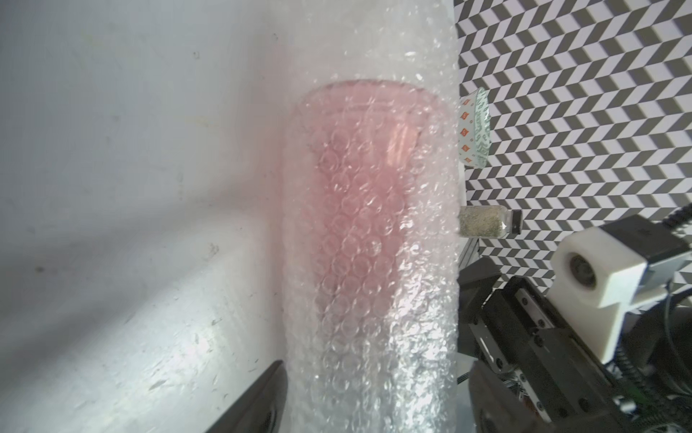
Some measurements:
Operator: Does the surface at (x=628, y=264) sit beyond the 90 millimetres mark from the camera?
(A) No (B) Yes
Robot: (B) Yes
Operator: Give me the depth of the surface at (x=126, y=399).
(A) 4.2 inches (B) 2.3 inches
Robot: (A) 4.2 inches
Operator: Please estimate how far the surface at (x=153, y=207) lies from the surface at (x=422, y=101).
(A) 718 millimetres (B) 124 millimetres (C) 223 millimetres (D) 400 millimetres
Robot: (B) 124 millimetres
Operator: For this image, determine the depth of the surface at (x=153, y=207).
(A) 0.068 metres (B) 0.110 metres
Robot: (B) 0.110 metres
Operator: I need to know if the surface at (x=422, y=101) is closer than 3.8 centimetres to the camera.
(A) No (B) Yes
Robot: (A) No
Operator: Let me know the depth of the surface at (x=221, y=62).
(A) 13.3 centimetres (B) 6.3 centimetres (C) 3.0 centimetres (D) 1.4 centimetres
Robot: (A) 13.3 centimetres
